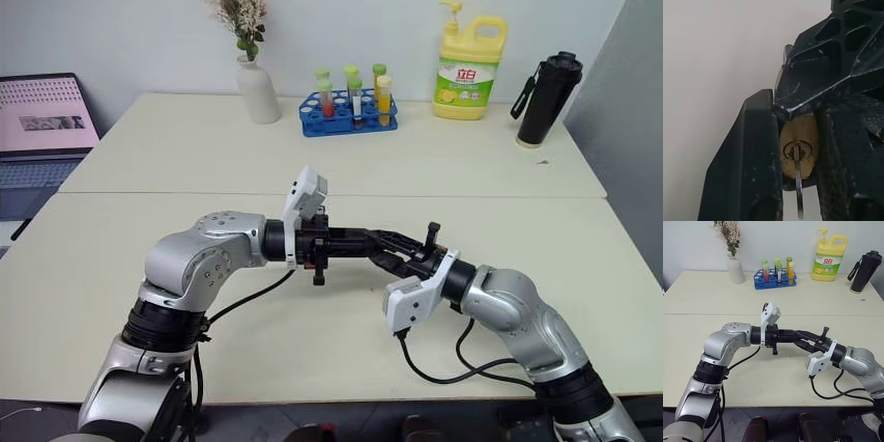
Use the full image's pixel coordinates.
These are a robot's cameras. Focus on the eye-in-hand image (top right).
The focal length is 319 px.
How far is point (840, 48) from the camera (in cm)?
8.8
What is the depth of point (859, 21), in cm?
10.0
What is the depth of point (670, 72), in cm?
29.0
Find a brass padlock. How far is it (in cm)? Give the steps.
Pixel: (798, 136)
Edges: (798, 116), (798, 179)
Apparent size = 179 - 116 = 63 px
Actual size ~ 1.6 cm
Distance = focal length * actual size / apparent size = 319 * 1.6 / 63 = 8.1 cm
